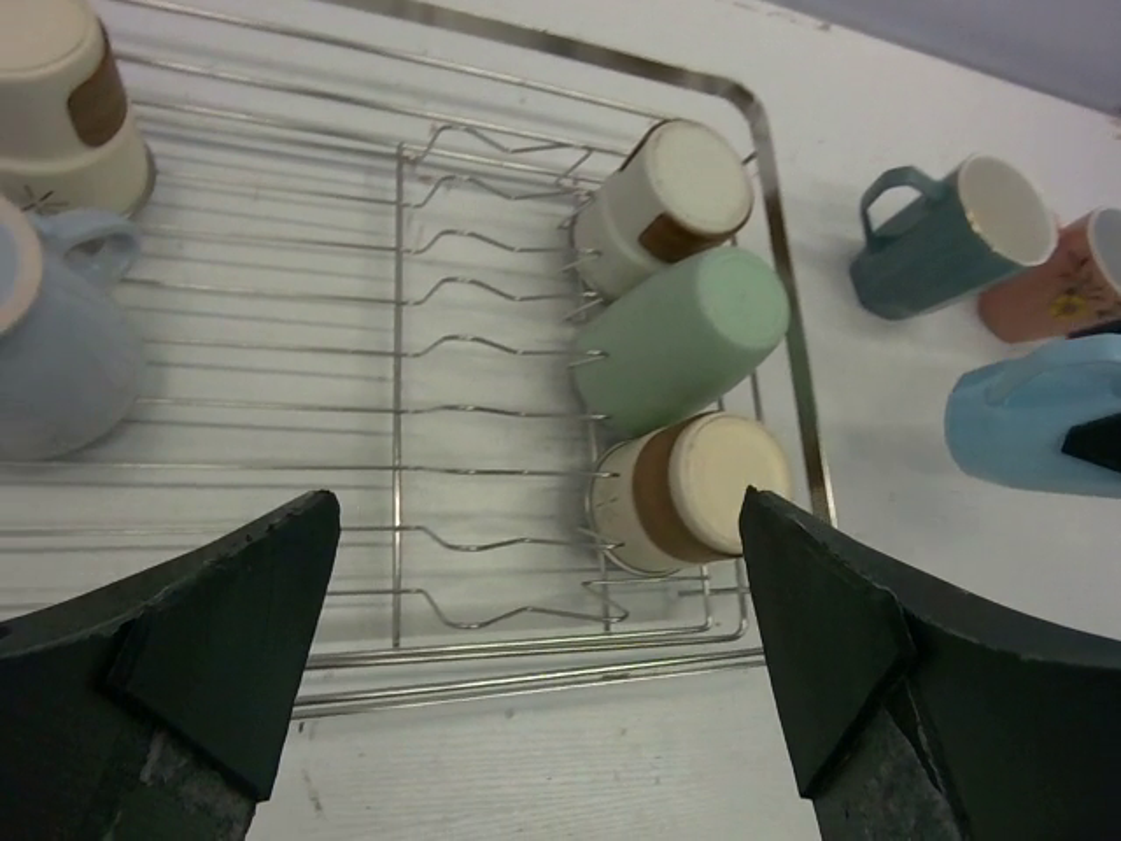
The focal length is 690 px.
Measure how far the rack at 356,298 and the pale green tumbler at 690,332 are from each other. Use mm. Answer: ~191 mm
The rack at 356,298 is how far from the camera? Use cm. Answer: Estimated at 38.1 cm.
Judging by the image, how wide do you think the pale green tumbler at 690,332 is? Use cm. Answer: Best guess: 6.6 cm.
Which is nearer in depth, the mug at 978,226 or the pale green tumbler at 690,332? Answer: It looks like the pale green tumbler is nearer.
